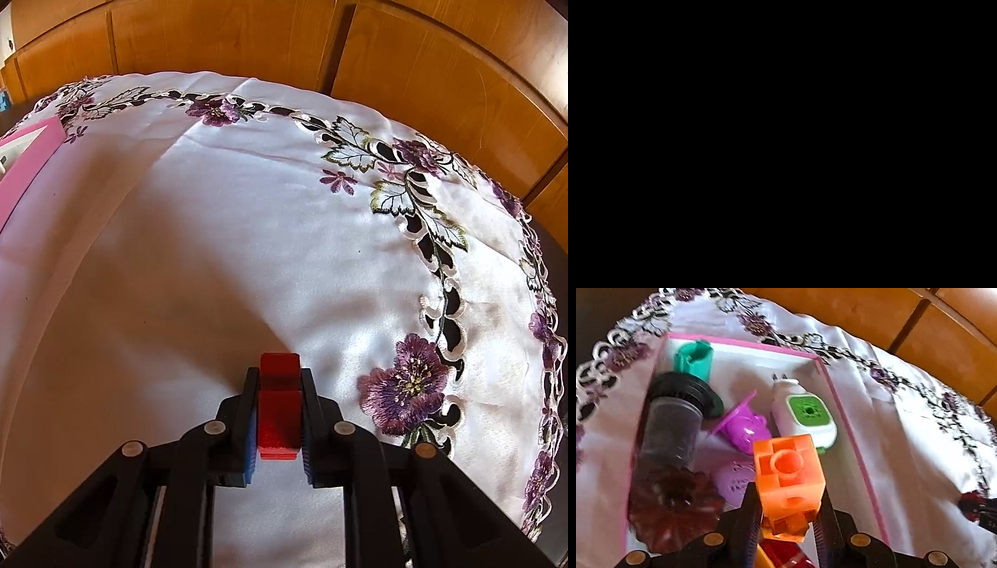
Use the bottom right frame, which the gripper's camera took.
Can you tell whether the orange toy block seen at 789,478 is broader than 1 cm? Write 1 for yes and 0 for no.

1

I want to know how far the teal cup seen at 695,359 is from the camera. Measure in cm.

It's 21.2 cm away.

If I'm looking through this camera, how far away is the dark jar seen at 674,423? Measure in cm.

The camera is 17.1 cm from the dark jar seen at 674,423.

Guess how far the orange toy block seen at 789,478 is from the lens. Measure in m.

0.087 m from the camera.

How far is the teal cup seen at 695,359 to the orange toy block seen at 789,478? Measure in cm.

Looks like 16.7 cm.

